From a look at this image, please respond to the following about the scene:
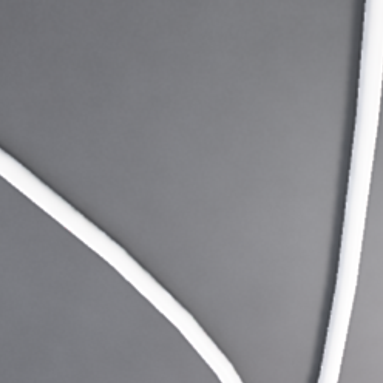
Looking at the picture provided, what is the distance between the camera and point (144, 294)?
172 millimetres

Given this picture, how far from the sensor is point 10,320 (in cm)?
18.0

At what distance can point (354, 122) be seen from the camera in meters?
0.161

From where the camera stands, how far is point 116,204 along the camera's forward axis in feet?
0.550

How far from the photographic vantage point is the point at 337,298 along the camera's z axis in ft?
0.572

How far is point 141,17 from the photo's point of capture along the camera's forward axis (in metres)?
0.151

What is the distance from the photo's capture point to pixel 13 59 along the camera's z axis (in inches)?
6.07
